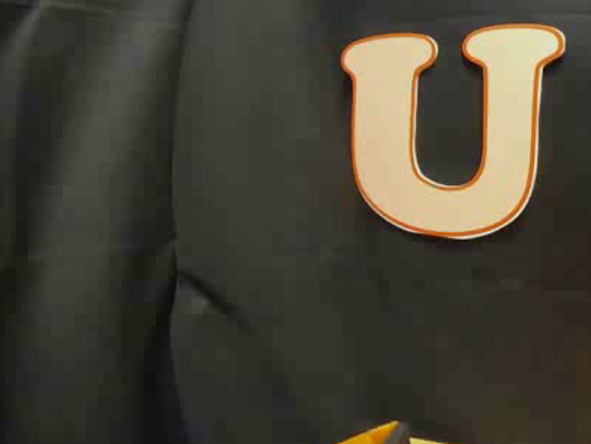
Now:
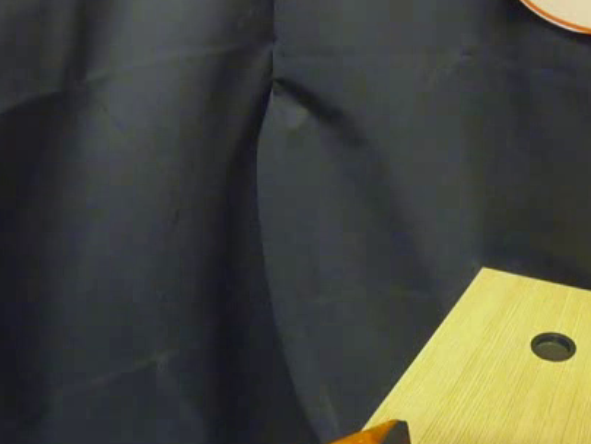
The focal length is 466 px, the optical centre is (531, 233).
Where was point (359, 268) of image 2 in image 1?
[264, 430]
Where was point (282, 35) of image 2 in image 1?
[181, 233]
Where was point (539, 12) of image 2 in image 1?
[383, 215]
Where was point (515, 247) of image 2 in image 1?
[396, 415]
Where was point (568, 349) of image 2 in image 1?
out of view
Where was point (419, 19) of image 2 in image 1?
[288, 224]
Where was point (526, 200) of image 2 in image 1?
[392, 375]
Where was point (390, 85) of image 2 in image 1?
[270, 281]
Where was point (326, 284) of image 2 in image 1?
[239, 442]
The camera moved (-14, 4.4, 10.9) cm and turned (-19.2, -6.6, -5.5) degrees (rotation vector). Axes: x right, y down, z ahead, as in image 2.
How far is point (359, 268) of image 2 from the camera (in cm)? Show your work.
In image 1: (264, 430)
Lens distortion: too large to triangulate
Estimated depth ≈ 64.3 cm
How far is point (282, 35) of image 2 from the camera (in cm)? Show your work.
In image 1: (181, 233)
Lens distortion: too large to triangulate
Estimated depth ≈ 48.6 cm
